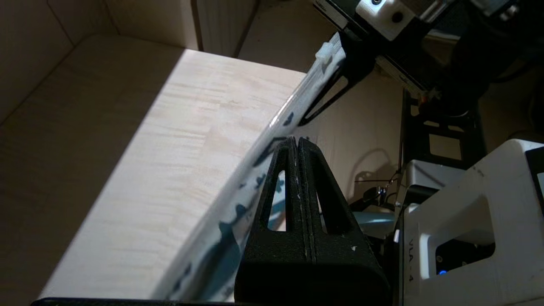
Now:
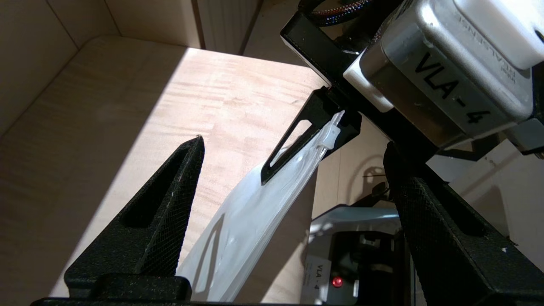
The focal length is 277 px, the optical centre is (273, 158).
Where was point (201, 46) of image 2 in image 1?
[199, 48]
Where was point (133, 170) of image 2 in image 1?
[128, 170]
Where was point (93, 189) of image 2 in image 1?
[86, 189]
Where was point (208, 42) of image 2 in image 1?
[205, 44]
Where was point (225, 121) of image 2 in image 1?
[222, 124]
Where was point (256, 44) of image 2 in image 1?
[251, 47]
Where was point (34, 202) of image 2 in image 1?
[25, 200]
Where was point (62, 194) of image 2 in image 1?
[55, 193]
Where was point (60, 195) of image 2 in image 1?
[53, 194]
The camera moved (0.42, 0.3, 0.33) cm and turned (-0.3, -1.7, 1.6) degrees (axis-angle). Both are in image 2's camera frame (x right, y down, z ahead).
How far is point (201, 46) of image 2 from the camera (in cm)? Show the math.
In image 1: (199, 48)
Lens distortion: small
Corrected for the turn = (199, 48) rotated by (0.3, 1.7, -1.6) degrees = (205, 49)
Parallax in x = 205 − 201 = 4 px, too small to triangulate
Depth by eye ≈ 40.1 cm
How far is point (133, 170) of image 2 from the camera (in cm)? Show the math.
In image 1: (128, 170)
Lens distortion: small
Corrected for the turn = (128, 170) rotated by (0.3, 1.7, -1.6) degrees = (139, 172)
Parallax in x = 139 − 133 = 6 px, too small to triangulate
Depth by eye ≈ 29.5 cm
